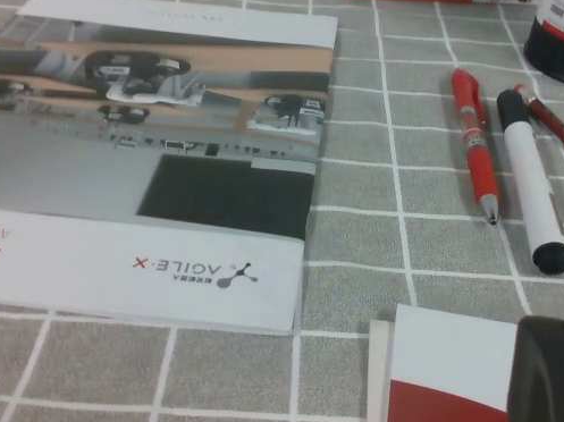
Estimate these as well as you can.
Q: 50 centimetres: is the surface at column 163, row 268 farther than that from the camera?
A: No.
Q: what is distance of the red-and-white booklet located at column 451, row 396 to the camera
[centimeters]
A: 24 centimetres.
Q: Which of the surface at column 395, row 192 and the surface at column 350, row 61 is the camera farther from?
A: The surface at column 350, row 61.
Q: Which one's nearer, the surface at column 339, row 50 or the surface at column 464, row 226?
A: The surface at column 464, row 226.
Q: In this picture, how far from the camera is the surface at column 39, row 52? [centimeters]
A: 43 centimetres.
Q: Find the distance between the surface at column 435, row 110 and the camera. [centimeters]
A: 40 centimetres.
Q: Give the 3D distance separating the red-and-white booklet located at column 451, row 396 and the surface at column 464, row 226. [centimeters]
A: 10 centimetres.
